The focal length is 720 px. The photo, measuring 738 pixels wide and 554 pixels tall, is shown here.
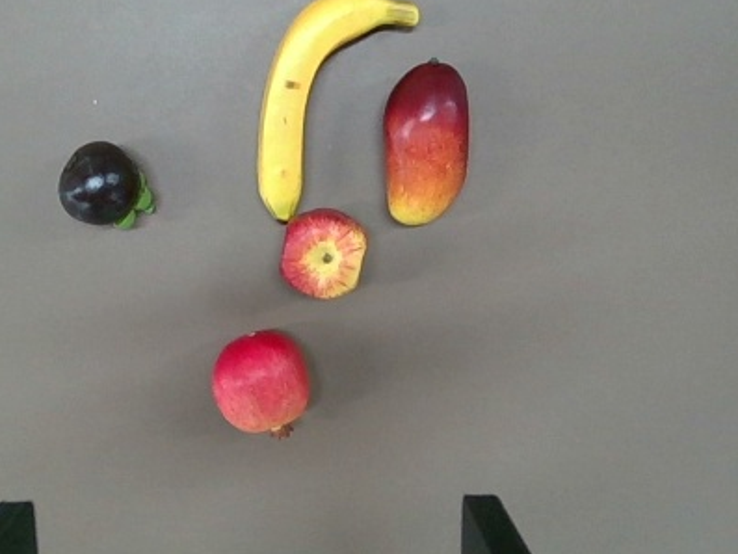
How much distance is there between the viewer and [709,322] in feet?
2.100

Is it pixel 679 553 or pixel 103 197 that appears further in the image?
pixel 679 553

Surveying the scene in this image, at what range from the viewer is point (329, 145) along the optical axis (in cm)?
57.0

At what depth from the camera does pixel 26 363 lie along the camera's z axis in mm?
584

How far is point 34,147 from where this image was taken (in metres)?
0.543

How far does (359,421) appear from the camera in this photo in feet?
2.064

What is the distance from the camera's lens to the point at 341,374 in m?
0.617

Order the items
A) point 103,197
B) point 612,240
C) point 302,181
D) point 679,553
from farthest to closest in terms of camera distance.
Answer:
point 679,553
point 612,240
point 302,181
point 103,197

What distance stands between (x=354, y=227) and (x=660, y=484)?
0.375 meters

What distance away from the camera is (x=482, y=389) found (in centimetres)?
63.4

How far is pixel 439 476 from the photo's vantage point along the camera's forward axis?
650 mm

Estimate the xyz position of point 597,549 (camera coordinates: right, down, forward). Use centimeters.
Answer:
(20.5, 24.6, 68.4)

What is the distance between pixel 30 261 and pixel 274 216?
0.203 meters

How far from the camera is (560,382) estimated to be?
2.098ft

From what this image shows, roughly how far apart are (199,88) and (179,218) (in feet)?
0.344

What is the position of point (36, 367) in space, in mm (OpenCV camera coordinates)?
(-281, 76, 586)

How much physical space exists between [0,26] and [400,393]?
1.433ft

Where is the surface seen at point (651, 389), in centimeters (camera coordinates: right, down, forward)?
(24.1, 9.6, 65.0)

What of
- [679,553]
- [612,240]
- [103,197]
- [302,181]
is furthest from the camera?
[679,553]

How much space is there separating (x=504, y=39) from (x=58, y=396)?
46.9 cm

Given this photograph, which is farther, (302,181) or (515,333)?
(515,333)

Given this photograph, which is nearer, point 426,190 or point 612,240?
point 426,190

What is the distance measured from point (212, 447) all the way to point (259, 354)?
0.408 feet
